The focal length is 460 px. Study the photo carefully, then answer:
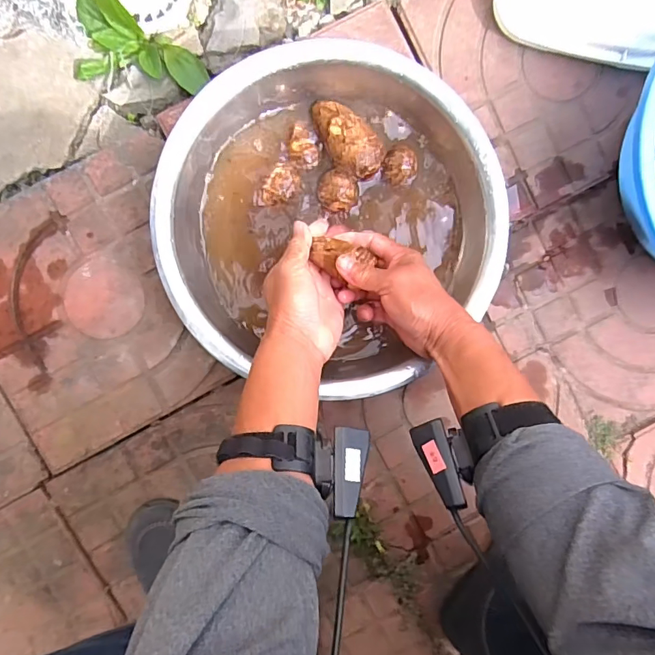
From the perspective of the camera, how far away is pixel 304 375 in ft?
1.25

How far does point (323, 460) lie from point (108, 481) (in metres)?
0.32

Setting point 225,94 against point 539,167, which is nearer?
point 225,94

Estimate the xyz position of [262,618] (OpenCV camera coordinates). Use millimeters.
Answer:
(-37, 165, 263)

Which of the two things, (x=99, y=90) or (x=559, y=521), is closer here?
(x=559, y=521)

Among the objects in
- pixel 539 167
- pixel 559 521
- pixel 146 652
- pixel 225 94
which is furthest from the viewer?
pixel 539 167

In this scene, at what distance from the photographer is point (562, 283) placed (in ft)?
1.89

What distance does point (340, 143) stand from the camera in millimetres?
482

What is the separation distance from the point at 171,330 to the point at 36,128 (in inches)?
10.30

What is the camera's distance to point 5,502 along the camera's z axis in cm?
52.0

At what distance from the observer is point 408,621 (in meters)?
0.57

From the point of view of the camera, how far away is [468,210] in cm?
49.0

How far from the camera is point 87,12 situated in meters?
0.50

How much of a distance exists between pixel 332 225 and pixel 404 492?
32.4cm

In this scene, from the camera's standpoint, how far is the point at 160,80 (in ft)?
1.68

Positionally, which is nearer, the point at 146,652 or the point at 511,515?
the point at 146,652

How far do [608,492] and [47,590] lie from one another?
1.953 ft

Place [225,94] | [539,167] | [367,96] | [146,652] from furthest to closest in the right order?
[539,167]
[367,96]
[225,94]
[146,652]

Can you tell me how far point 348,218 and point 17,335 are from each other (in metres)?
0.39

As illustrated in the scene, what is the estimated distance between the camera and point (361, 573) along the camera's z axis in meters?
0.56

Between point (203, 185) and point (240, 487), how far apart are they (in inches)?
12.46

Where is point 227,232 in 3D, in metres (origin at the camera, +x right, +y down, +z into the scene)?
(-0.107, -0.101, 0.495)

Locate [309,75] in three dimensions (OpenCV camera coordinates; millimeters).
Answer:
(-19, -259, 479)
